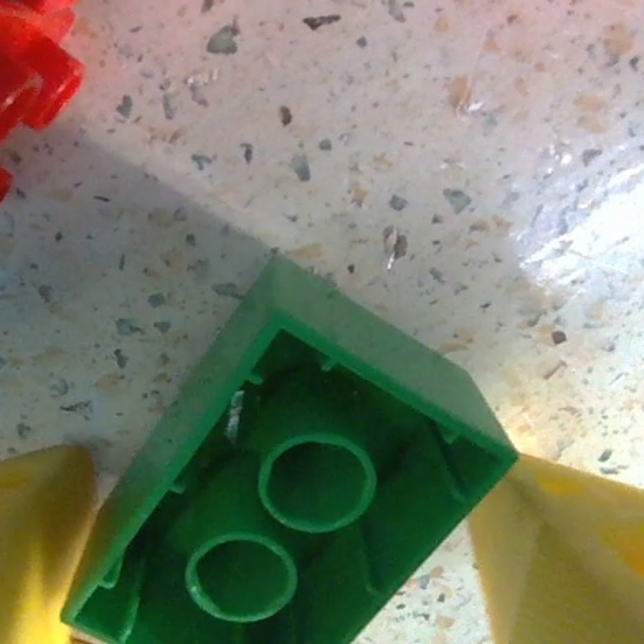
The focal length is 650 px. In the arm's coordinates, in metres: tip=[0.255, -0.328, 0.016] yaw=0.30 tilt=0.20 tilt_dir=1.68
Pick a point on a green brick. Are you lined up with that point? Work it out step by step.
Green brick: at (296, 496)
Where the gripper would land: (279, 482)
Offset right in the image: about 0.002 m
Offset up in the image: about 0.009 m (measured in the arm's xy plane; from this camera angle, the point appears below the landing spot)
Image right, in the arm's axes = (cos(yaw), sin(yaw)) = (cos(0.30), sin(0.30)) = (0.955, 0.296)
Image up, in the arm's axes = (-sin(yaw), cos(yaw)) = (-0.296, 0.955)
Move = offset right * image right + offset up * image up = 0.002 * (0.955, 0.296) + 0.009 * (-0.296, 0.955) = (-0.001, 0.009) m
Goal = tip + move = (0.255, -0.328) + (-0.001, 0.009) = (0.254, -0.319) m
Distance to move = sqrt((-0.001)^2 + 0.009^2) = 0.009 m
Lined up (within 0.02 m)? 0.009 < 0.02, so yes
